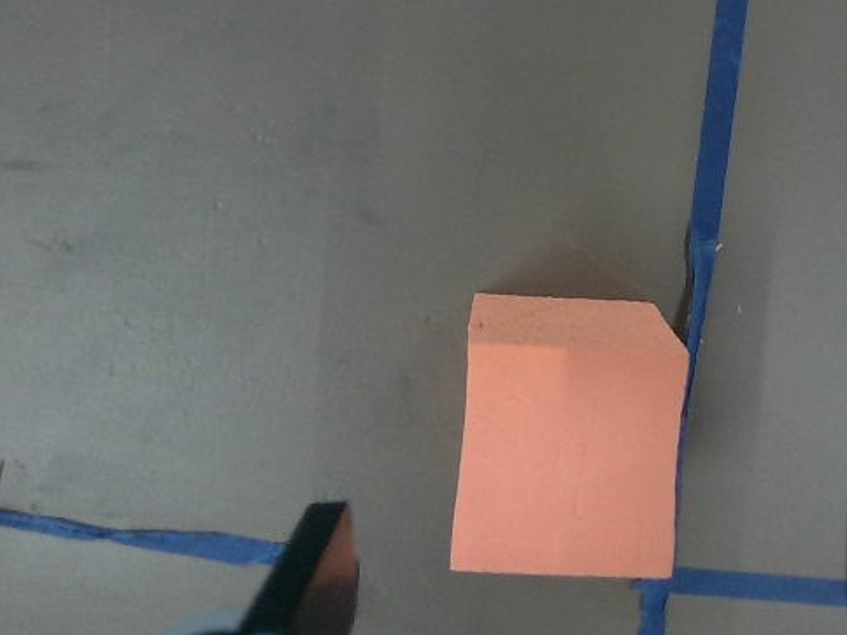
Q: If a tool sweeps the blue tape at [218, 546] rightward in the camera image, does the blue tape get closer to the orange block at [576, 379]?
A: Yes
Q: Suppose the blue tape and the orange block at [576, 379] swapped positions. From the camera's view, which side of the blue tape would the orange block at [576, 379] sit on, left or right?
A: Left
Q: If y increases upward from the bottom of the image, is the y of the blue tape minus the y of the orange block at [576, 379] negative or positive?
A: Negative
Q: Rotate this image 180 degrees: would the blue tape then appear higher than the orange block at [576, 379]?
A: Yes
